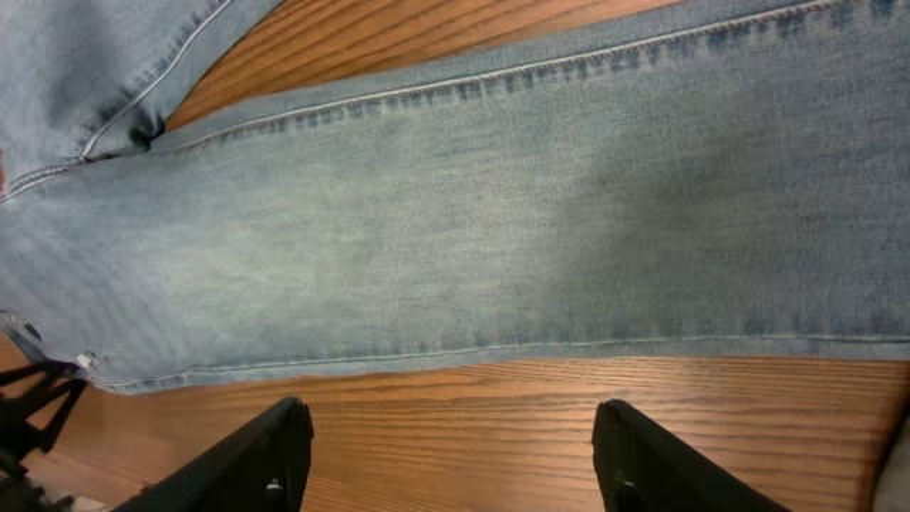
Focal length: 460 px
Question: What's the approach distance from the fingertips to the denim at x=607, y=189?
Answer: Approx. 0.157 m.

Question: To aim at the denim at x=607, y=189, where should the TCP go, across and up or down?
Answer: 0.079 m right, 0.003 m up.

